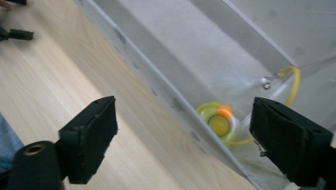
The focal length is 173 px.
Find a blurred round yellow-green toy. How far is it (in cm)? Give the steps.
Pixel: (217, 120)
Opposite edges: (207, 103), (236, 136)
Span in pixels = sqrt((236 - 207)^2 + (136 - 103)^2) = 44 px
Physical span ≈ 7.9 cm
Distance from the camera = focal length * physical span / span in pixels = 173 * 7.9 / 44 = 31.1 cm
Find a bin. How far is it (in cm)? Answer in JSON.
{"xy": [222, 43], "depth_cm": 37.8}
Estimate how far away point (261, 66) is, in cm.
36.6
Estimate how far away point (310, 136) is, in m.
0.062
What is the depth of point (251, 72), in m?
0.365
